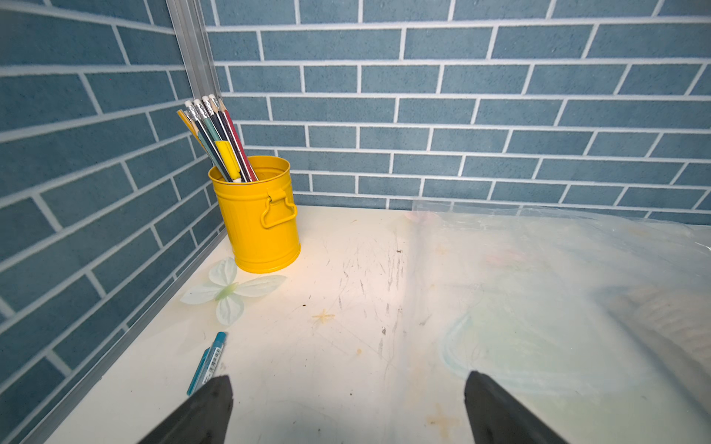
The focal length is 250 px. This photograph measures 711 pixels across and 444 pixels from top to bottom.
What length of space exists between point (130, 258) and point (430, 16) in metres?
0.497

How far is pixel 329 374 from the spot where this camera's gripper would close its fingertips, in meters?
0.144

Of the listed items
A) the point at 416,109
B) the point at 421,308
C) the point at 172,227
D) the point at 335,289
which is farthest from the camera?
the point at 416,109

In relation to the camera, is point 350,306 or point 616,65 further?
point 616,65

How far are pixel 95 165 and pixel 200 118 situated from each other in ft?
0.387

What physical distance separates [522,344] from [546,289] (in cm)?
9.7

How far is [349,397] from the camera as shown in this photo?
208 mm

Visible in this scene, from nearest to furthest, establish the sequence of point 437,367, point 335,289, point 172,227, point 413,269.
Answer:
point 437,367 → point 335,289 → point 413,269 → point 172,227

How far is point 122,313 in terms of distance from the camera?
304mm

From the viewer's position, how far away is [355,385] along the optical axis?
0.215 meters

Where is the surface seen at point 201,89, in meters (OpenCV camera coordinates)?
(-0.238, -0.227, 0.405)

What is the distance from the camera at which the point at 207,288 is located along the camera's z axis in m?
0.307

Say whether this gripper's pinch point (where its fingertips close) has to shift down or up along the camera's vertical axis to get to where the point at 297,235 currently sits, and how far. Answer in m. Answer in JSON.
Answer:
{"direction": "up", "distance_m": 0.054}

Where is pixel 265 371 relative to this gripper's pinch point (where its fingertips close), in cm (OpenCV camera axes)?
(-7.4, 6.3, 13.0)

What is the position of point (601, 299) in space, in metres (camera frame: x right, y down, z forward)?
(0.293, 0.066, 0.285)

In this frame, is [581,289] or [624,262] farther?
[624,262]

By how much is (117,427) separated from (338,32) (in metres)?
0.488

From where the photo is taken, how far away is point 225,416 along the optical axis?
0.286ft

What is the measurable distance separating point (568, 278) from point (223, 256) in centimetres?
46.0

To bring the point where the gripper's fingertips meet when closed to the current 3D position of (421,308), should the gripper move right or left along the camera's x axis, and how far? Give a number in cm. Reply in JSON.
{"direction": "right", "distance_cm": 8.4}

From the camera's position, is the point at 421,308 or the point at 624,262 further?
the point at 624,262

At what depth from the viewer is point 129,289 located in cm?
31.0

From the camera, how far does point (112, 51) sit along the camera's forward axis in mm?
279

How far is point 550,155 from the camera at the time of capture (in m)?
0.405

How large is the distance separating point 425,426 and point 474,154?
15.42 inches

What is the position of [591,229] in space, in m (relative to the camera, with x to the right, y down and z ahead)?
(0.402, -0.013, 0.408)

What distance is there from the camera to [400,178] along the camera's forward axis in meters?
0.465
